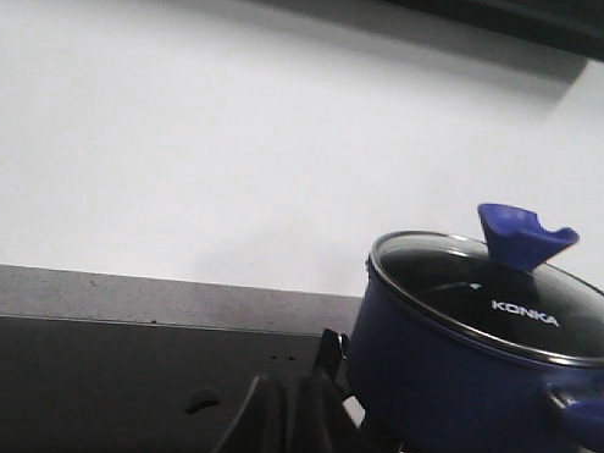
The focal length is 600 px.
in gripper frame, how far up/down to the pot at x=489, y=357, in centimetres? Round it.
down 9cm
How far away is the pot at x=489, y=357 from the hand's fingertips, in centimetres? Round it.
roughly 22cm
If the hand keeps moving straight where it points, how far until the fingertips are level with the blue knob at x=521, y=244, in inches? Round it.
roughly 9in
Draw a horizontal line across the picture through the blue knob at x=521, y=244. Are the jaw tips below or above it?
below
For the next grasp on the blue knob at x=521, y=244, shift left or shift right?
right
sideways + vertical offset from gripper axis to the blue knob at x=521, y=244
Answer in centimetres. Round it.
right 13cm, down 5cm
